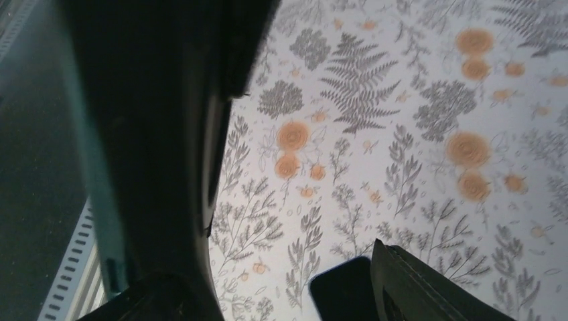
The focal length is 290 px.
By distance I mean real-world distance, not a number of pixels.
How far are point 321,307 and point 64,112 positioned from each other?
0.499m

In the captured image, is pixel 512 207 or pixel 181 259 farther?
pixel 512 207

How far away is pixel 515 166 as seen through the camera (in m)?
0.292

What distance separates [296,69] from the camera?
0.398 m

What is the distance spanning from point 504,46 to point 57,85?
0.680 metres

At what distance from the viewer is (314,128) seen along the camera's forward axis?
0.360 m

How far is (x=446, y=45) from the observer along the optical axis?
0.358 metres

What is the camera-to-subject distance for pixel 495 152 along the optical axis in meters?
0.301

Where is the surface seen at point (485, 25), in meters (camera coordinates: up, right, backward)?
(0.173, 0.250, -0.356)

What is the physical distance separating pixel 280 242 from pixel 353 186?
0.103 metres

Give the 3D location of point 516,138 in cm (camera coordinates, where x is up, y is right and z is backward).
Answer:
(2.7, 24.4, -30.1)

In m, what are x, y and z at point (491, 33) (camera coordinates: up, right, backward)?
(0.159, 0.253, -0.350)

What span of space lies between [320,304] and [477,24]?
38.4 cm

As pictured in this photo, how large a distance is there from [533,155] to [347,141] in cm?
18.9

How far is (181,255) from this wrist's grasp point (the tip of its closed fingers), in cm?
3.7

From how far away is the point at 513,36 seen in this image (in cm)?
34.2

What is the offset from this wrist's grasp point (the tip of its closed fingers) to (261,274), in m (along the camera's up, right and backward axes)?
(-0.088, -0.028, -0.217)

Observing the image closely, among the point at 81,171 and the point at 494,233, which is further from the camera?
the point at 81,171

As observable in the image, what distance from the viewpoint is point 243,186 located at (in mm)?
354

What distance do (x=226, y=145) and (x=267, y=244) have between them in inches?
5.55

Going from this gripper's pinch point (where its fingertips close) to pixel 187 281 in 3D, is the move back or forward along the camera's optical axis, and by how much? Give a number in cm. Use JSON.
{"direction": "back", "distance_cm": 2.1}

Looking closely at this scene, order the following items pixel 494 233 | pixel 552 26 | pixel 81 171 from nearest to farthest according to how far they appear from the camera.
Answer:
pixel 494 233, pixel 552 26, pixel 81 171

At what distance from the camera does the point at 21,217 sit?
1.352ft

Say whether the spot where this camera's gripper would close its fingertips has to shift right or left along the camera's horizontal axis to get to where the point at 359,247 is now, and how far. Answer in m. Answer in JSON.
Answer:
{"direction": "right", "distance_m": 0.075}

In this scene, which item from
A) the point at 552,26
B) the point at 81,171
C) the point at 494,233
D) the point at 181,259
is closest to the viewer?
the point at 181,259

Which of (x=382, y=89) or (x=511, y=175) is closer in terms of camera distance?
(x=511, y=175)

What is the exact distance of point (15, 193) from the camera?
1.414 ft
